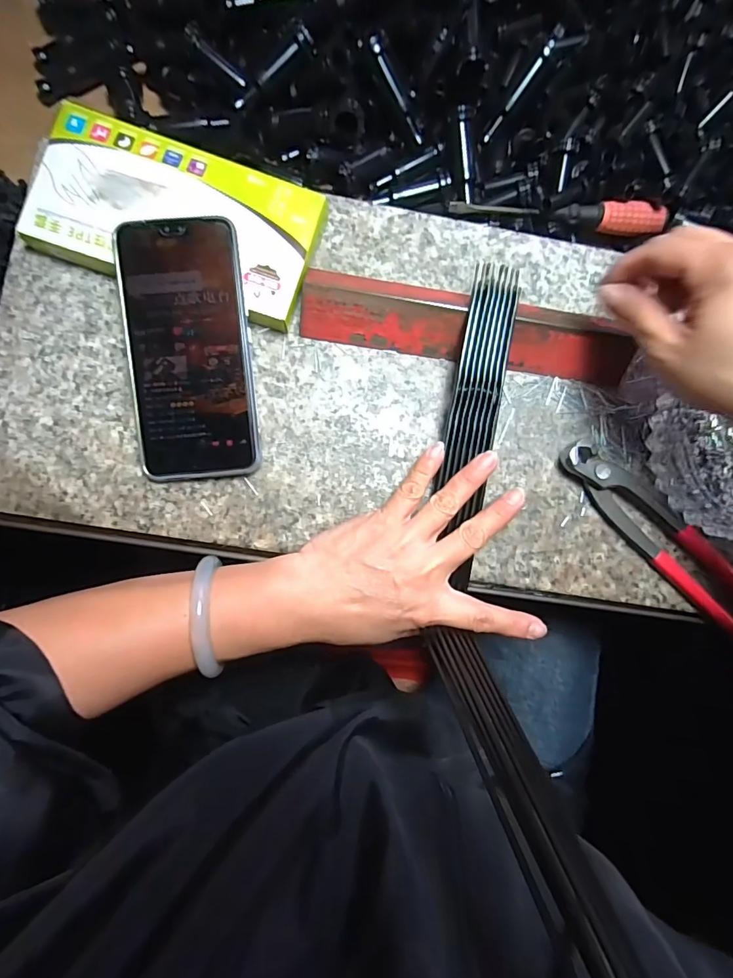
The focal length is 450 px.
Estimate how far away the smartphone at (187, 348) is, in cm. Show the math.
Edge pixels: (171, 218), (204, 478)
Actual size across the line of sight ≈ 16.5 cm
Size in the image = sqrt((204 - 171)^2 + (478 - 218)^2) = 262 px
Distance = focal length * actual size / size in the image = 450 * 16.5 / 262 = 28.3 cm
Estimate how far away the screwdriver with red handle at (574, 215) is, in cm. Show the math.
Edge pixels: (449, 213), (669, 213)
Actual size across the line of sight ≈ 16.4 cm
Size in the image = 669 - 449 = 220 px
Distance = focal length * actual size / size in the image = 450 * 16.4 / 220 = 33.5 cm
